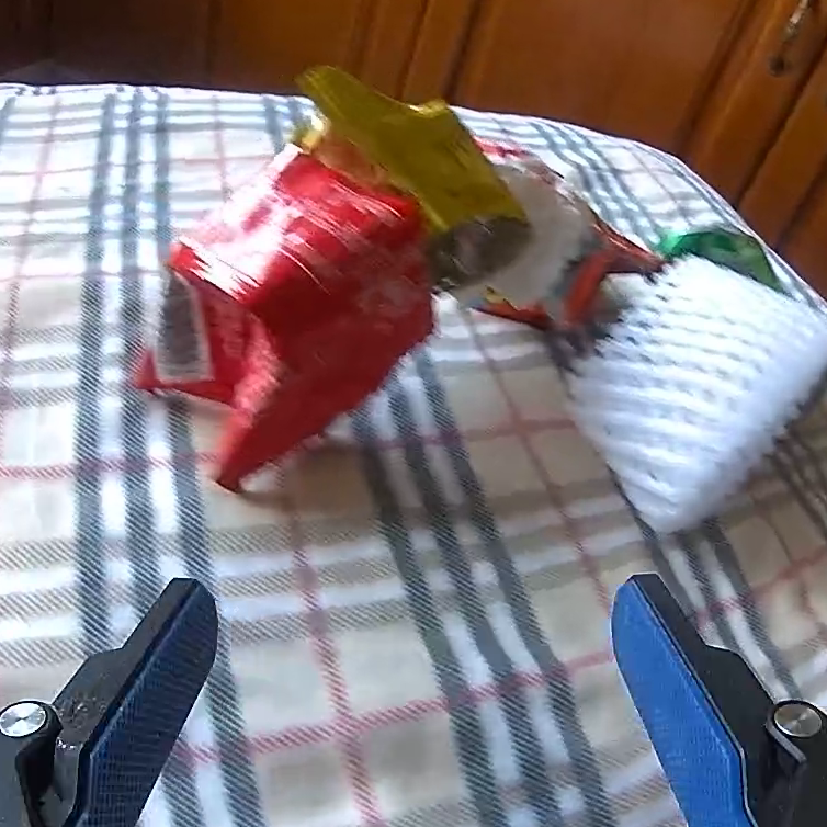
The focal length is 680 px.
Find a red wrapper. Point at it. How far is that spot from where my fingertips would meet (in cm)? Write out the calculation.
Where the fingertips would meet: at (407, 585), depth: about 13.1 cm
Red wrapper: at (297, 294), depth: about 14.6 cm
Forward = object depth - fingertip depth = 14.6 - 13.1 = 1.5 cm
Right of the fingertips: about -2.4 cm
Down from the fingertips: about -6.0 cm
Total distance = sqrt(forward^2 + right^2 + down^2) = sqrt(1.5^2 + (-2.4)^2 + (-6.0)^2) = 6.6 cm
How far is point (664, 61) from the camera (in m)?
0.647
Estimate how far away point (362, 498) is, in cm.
18.0
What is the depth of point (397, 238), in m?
0.152
